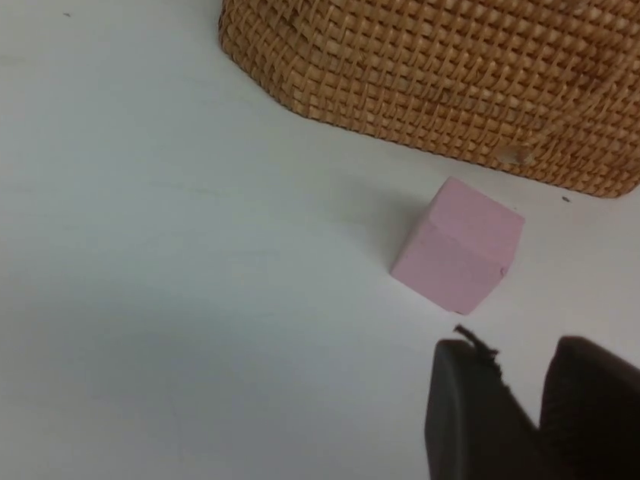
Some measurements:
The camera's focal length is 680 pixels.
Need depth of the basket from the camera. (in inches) Roughly 11.8 in from the viewpoint.
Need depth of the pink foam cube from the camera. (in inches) Roughly 9.8 in from the viewpoint.
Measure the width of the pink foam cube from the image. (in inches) Something like 1.4 in.
